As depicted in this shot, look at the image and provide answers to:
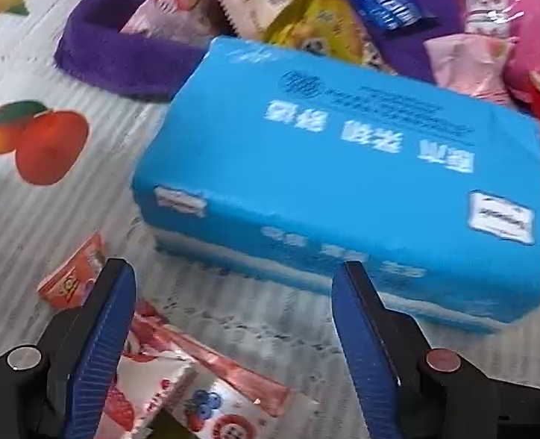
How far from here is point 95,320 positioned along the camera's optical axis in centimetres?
8.7

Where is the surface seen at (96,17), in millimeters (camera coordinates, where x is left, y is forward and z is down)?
(102, 239, -118)

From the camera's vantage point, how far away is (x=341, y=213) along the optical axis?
149 millimetres

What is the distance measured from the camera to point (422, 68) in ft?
0.869

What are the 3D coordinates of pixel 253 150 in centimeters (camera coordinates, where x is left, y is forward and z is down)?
(0.5, 15.8, -2.4)

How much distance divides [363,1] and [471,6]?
0.079 m

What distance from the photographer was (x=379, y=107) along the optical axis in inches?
6.61

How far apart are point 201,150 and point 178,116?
1.9cm

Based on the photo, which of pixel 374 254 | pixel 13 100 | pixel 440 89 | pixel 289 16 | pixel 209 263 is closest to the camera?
pixel 374 254

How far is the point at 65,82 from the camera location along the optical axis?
25.5 centimetres

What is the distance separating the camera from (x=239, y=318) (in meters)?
0.187

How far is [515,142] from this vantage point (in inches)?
6.49

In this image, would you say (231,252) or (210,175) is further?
(231,252)

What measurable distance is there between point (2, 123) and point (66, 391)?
0.732ft

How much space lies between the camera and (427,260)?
144 mm

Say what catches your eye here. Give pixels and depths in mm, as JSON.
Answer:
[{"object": "blue tissue pack", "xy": [344, 184], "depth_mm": 153}, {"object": "loose red-and-white snack packets", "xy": [165, 385], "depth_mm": 139}]

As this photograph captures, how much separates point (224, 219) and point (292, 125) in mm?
42

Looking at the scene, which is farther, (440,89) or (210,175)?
(440,89)
